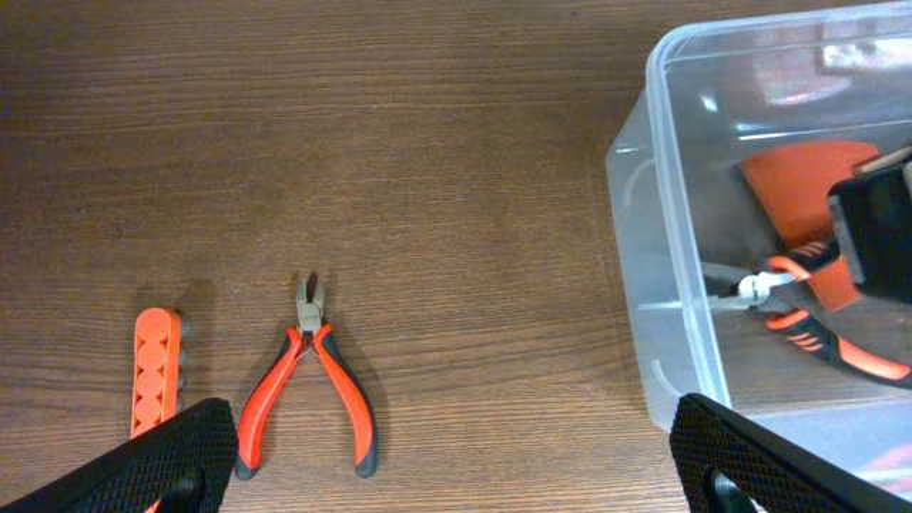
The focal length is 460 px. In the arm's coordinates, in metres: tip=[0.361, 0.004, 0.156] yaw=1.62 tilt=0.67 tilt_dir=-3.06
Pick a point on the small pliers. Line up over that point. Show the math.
Small pliers: pixel (311, 327)
Spot straight below the gripper: (463, 381)
Gap right in the image ≈ -0.085 m
Gap up in the image ≈ 0.029 m
Image right, in the arm's axes = (cos(yaw), sin(yaw)) = (cos(1.62), sin(1.62)) = (-0.049, 0.999)
Image up, in the arm's axes = (-sin(yaw), cos(yaw)) = (-0.999, -0.049)
Move = gap right · image right + gap up · image up = -0.085 · (-0.049, 0.999) + 0.029 · (-0.999, -0.049) = (-0.025, -0.086) m
New position = tip + move = (0.361, 0.004) + (-0.025, -0.086) = (0.336, -0.082) m
Distance to move = √((-0.025)² + (-0.086)²) = 0.090 m
Lined up to begin with (within 0.02 m)? 0.090 ≥ 0.02, so no
